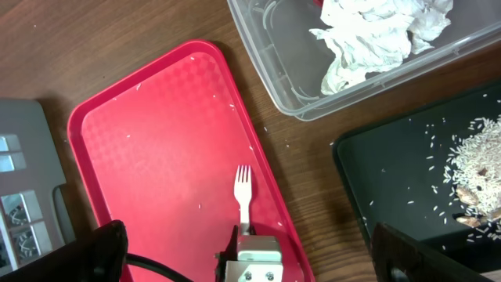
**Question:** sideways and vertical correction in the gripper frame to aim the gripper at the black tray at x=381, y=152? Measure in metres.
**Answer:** 0.167 m to the right; 0.075 m down

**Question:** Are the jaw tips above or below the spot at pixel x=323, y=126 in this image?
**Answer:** Below

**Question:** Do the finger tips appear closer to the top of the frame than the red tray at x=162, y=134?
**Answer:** No

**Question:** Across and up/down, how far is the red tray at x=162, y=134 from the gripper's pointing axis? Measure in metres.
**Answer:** 0.135 m to the left; 0.084 m down

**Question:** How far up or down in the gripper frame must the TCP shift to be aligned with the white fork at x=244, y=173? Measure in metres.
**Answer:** 0.119 m down

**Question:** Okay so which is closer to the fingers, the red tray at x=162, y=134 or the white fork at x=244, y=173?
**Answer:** The white fork

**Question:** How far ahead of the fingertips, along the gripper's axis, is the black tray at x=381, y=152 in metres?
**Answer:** 0.214 m

